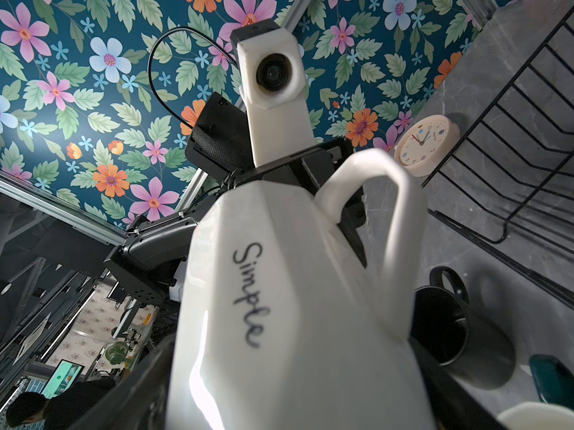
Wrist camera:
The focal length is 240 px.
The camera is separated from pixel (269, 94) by 15 centimeters.
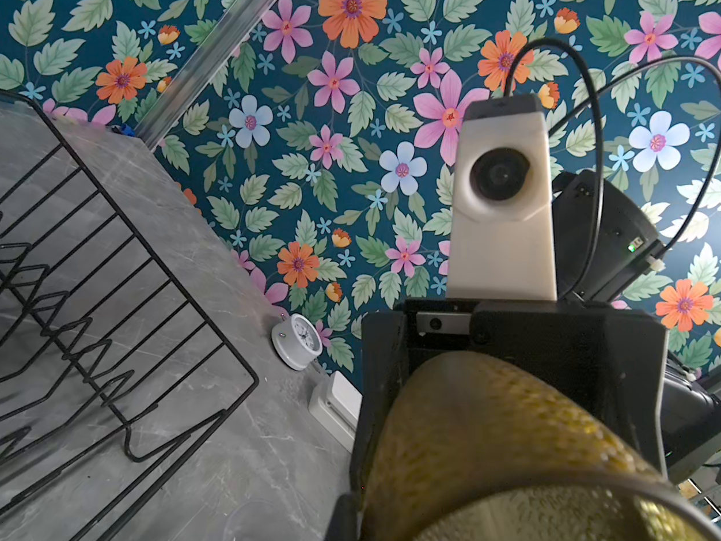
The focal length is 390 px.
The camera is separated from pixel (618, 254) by 22 centimeters.
